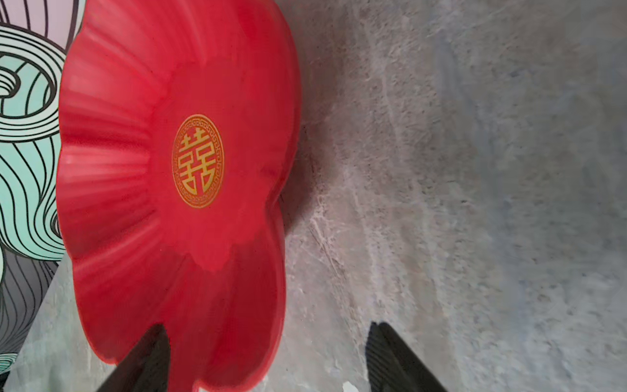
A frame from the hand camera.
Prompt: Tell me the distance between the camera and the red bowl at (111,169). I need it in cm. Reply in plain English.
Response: The depth is 23.9 centimetres.

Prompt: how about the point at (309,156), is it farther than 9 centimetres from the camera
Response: yes

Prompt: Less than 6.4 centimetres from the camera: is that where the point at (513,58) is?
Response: no

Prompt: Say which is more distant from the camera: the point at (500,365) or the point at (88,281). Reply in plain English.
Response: Looks like the point at (88,281).

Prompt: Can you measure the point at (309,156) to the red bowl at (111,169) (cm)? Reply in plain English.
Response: 17.0 centimetres or so.

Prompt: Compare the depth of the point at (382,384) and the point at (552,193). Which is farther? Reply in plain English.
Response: The point at (552,193) is the farther one.

